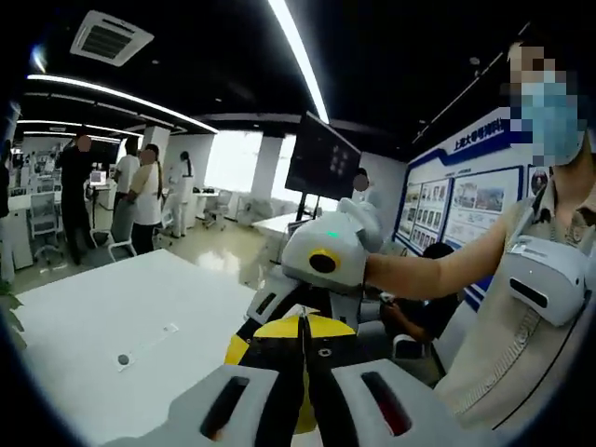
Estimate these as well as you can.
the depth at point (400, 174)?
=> 4.375 metres.
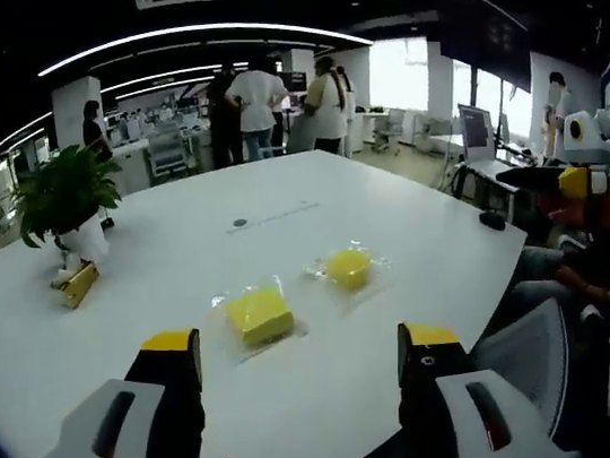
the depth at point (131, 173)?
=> 2.417 metres.
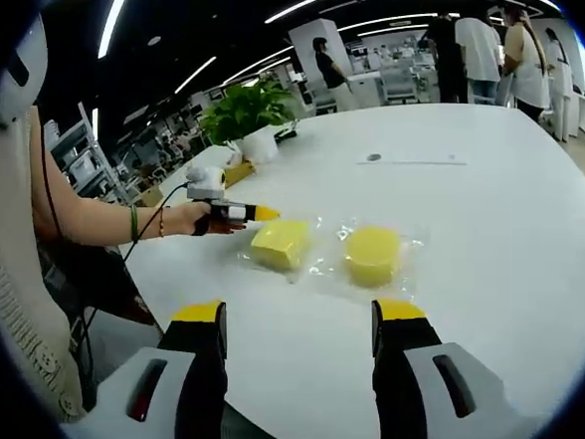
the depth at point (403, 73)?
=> 2.142 metres.
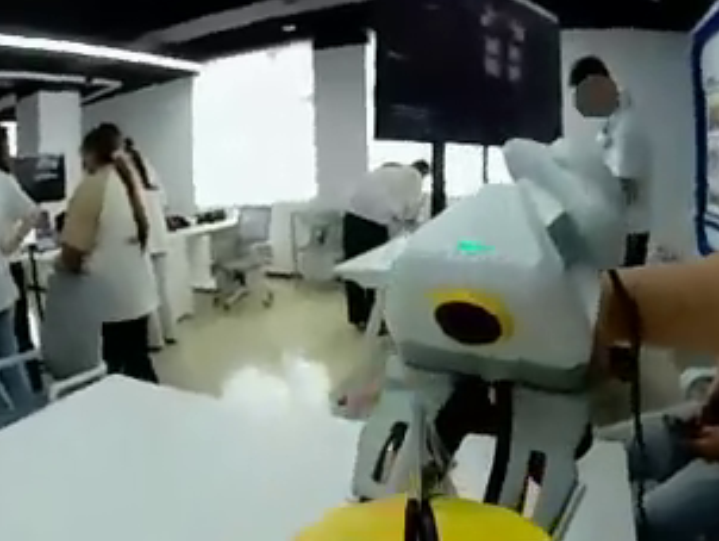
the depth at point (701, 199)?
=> 3.724 metres.
